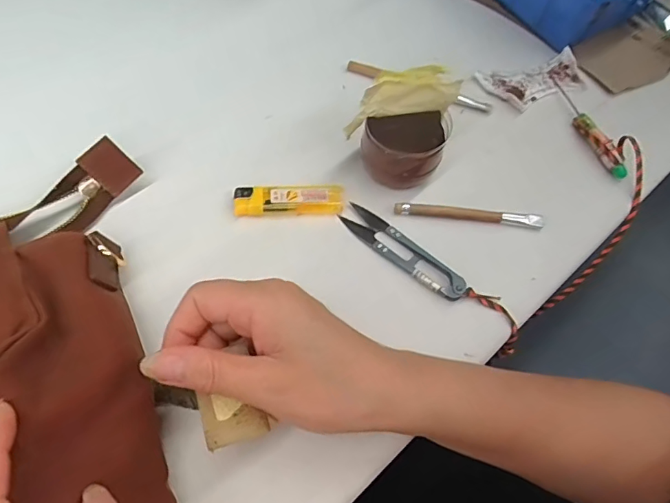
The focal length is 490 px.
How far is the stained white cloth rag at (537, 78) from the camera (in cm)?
43.7
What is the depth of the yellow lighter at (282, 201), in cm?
35.7
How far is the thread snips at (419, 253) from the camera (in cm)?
34.6
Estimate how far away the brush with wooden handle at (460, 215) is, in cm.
36.2
